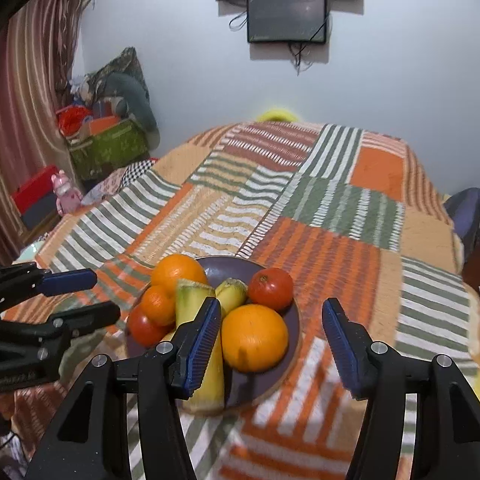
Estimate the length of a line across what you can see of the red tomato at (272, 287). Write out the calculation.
True span ≈ 4.5 cm
Endpoints: (251, 280), (293, 294)
Span in the image = √((293 − 251)² + (294 − 280)²) = 44 px
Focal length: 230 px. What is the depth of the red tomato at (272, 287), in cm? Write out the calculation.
Depth = focal length × true span / span in the image = 230 × 4.5 / 44 = 23.5 cm
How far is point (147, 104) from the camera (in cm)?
115.2
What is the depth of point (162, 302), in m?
0.183
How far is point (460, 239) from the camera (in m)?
0.957
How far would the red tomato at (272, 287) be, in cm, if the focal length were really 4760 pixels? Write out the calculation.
Depth = focal length × true span / span in the image = 4760 × 4.5 / 44 = 486.8 cm
